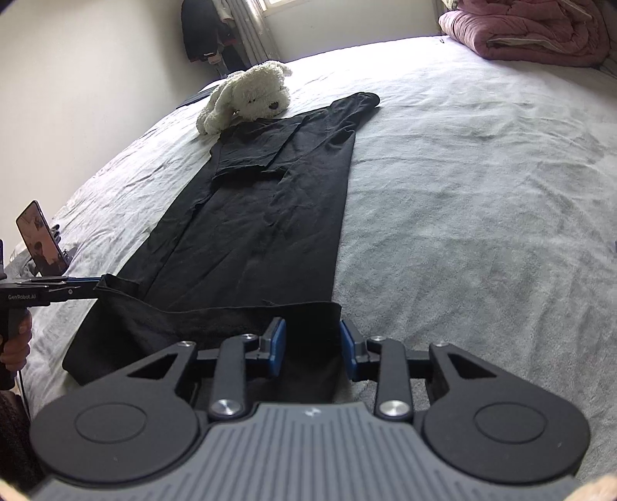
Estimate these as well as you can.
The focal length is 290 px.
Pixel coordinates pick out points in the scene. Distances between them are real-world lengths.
**Question:** What is the Euclidean distance between the spot at pixel 185,37 and the spot at pixel 447,73? Roughly is fine.
**Answer:** Approx. 2.44 metres

**Question:** What is the Euclidean distance between the spot at pixel 131,336 and the spot at pixel 348,185? Roughly is fine.
**Answer:** Approx. 0.23 metres

**Question:** What is the Euclidean distance between the spot at pixel 154,312 and the spot at pixel 531,237? Roughly is fine.
**Answer:** Approx. 0.28 metres

**Question:** Seen from the camera, which is farther off, the spot at pixel 154,312 or the spot at pixel 354,51?
**Answer:** The spot at pixel 354,51

**Question:** From the camera's point of view, which is nearer: the spot at pixel 447,73 or the spot at pixel 185,37?
**Answer:** The spot at pixel 447,73

**Question:** Could you estimate how far the spot at pixel 131,336 is from the camera? Roughly is fine.
**Answer:** Approx. 0.18 metres

